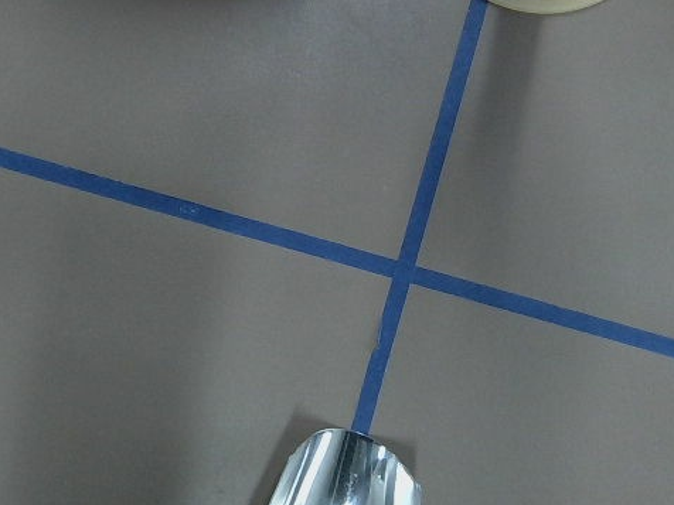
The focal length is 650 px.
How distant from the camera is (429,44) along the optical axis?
361 mm

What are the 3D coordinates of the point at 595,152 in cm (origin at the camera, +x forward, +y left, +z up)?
(37.3, -14.4, 5.6)

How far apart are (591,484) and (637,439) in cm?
3.6

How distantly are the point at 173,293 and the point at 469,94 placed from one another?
19.5 cm

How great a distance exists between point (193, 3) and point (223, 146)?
80 millimetres

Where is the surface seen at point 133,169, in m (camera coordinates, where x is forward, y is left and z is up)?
(0.341, 0.108, 0.044)

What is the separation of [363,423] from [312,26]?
0.22m

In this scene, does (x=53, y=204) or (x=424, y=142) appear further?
(x=424, y=142)

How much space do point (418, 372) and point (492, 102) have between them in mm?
154

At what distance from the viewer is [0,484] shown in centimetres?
33.4

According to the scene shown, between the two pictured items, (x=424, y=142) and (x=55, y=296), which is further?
(x=424, y=142)

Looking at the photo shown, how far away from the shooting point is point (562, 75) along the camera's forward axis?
371mm

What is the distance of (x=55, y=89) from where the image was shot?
1.102 feet

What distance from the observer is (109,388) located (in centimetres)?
34.1

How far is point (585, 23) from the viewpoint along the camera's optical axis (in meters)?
0.37

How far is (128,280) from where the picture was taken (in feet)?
1.12

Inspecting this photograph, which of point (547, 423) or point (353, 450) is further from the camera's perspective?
point (547, 423)

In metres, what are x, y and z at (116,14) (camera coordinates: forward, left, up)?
(0.340, 0.118, 0.128)

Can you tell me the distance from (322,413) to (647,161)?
22.9 cm

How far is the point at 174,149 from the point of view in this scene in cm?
34.4

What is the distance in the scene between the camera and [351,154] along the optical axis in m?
0.36
